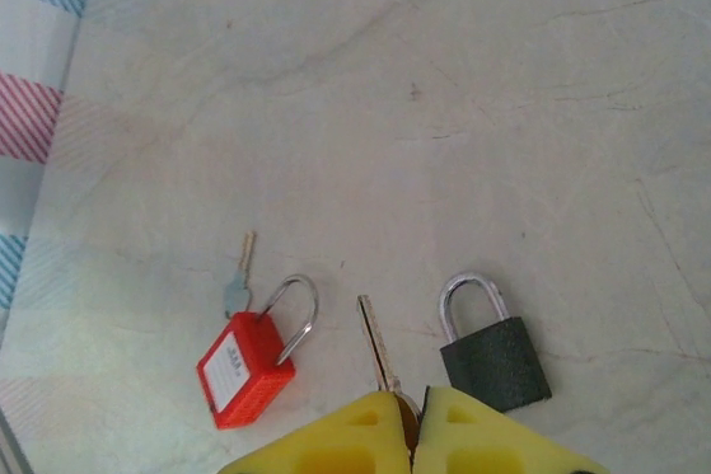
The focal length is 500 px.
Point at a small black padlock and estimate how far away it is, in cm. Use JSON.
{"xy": [492, 364], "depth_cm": 16.5}
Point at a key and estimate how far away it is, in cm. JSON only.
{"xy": [235, 292], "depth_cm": 27.8}
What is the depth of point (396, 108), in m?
0.23
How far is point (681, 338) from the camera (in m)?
0.14
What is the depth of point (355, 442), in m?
0.07
